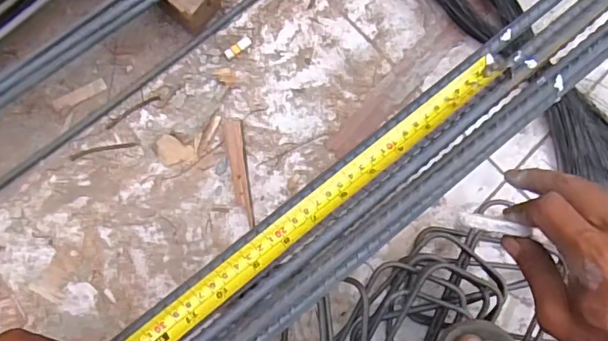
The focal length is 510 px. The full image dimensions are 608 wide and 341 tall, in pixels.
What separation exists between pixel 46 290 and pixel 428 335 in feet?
1.32

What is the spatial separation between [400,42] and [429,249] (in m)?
0.24

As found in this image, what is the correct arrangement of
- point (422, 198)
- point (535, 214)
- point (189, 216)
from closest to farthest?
point (535, 214) < point (422, 198) < point (189, 216)

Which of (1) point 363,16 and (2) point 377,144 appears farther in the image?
(1) point 363,16

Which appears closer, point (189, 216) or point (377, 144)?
point (377, 144)

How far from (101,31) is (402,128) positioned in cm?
32.6

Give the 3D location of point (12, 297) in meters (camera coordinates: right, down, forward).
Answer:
(-0.302, 0.133, 0.551)

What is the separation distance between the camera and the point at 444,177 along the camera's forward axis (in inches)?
13.94

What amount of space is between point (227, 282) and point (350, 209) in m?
0.10

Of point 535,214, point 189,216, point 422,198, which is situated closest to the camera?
point 535,214

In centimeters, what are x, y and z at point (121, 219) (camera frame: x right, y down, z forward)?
(-19.4, 5.3, 56.2)

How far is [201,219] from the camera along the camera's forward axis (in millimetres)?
562

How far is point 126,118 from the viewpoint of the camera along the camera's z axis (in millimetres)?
571

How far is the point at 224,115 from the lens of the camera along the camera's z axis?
569mm

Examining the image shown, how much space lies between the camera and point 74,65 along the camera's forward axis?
56.9cm

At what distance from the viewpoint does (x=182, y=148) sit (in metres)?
0.56

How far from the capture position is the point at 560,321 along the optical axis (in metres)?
0.28

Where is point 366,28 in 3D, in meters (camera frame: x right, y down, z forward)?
(0.071, -0.161, 0.586)

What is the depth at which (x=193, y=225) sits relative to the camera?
0.56m

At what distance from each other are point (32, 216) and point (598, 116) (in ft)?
2.05

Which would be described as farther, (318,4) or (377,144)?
(318,4)

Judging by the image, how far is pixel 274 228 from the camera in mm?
353

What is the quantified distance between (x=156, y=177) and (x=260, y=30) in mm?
199
